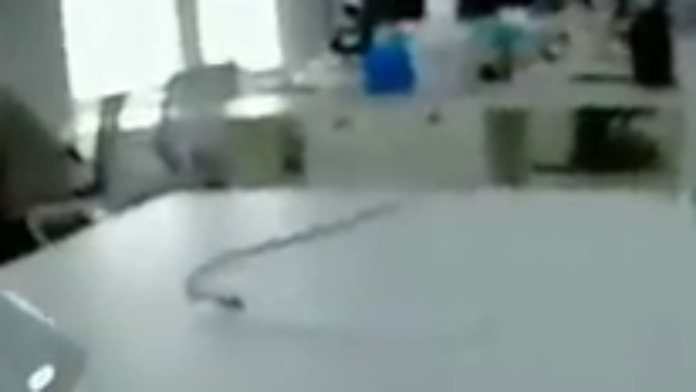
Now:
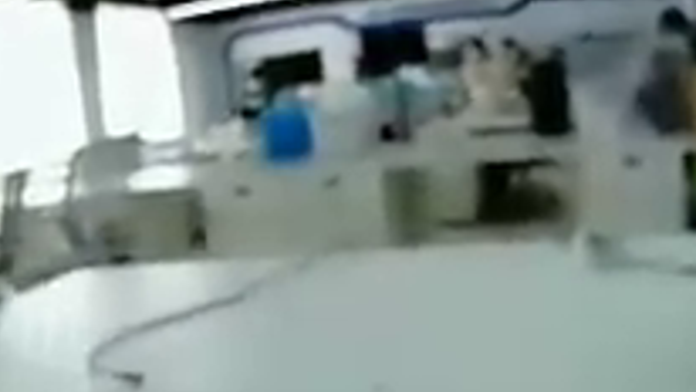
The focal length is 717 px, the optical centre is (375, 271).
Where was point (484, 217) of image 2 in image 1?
[581, 164]
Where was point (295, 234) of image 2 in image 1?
[390, 170]
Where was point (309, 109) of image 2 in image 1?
[409, 46]
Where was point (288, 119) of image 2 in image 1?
[389, 55]
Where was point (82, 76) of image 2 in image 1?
[180, 3]
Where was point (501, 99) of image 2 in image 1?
[602, 47]
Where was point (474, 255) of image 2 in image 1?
[574, 201]
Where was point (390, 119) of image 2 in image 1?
[491, 60]
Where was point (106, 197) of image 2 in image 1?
[201, 123]
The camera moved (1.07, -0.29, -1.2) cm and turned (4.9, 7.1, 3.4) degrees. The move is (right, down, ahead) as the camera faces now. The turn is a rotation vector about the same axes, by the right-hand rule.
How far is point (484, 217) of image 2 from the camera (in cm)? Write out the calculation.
Same point in image 1: (581, 164)
Lens distortion: too large to triangulate
Depth by eye ≈ 368.4 cm
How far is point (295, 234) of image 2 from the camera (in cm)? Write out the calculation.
Same point in image 1: (390, 170)
Lens distortion: small
Without the rotation = (390, 170) rotated by (-4.9, -7.1, -3.4) degrees = (297, 234)
Disparity in x = 297 - 295 = 2 px, too small to triangulate
Depth by eye ≈ 287.5 cm
